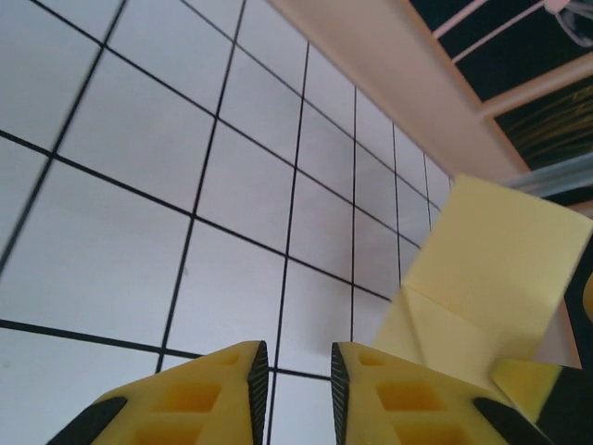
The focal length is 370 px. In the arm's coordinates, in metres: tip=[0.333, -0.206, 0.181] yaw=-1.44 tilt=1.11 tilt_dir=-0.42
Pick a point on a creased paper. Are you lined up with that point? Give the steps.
Creased paper: at (486, 270)
Where the gripper would land if lowered straight down: (79, 370)
Offset right in the picture ≈ 0.199 m
Offset up in the picture ≈ 0.067 m
Picture right, in the arm's axes = (cos(yaw), sin(yaw)) = (cos(-1.44), sin(-1.44)) = (0.130, -0.991)
Picture up, in the arm's axes = (-sin(yaw), cos(yaw)) = (0.991, 0.130)
Move = offset right · picture right + offset up · picture up = 0.199 · (0.130, -0.991) + 0.067 · (0.991, 0.130) = (0.092, -0.188) m
Target = tip + move = (0.333, -0.206) + (0.092, -0.188) = (0.425, -0.394) m
Distance to move = √(0.092² + (-0.188)²) = 0.209 m
Lined up (within 0.02 m)? 0.209 ≥ 0.02, so no
